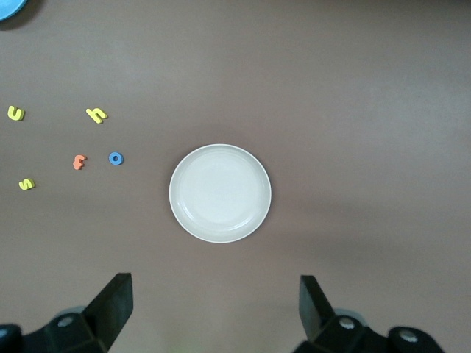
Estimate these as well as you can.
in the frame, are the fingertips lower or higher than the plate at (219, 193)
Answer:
lower
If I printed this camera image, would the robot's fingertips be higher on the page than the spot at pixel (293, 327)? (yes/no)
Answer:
yes
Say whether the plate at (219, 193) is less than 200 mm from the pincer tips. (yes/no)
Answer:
no
